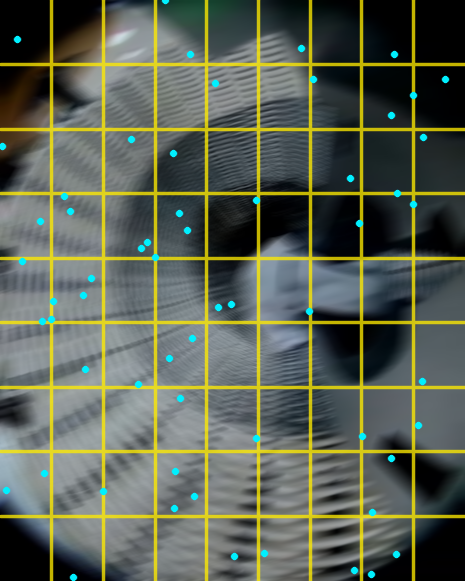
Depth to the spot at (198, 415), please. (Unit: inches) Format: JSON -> {"answer_in": 3.2}
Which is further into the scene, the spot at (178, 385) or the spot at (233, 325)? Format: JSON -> {"answer": "spot at (233, 325)"}
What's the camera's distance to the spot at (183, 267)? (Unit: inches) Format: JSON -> {"answer_in": 9.3}
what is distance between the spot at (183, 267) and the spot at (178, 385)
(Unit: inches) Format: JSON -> {"answer_in": 7.4}
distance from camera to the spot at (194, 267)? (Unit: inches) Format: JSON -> {"answer_in": 10.1}
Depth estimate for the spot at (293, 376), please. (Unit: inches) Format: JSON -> {"answer_in": 5.7}
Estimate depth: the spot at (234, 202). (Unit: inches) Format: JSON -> {"answer_in": 12.0}
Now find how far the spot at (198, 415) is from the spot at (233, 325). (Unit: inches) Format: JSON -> {"answer_in": 6.3}
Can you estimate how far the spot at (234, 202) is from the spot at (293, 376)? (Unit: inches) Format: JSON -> {"answer_in": 14.4}
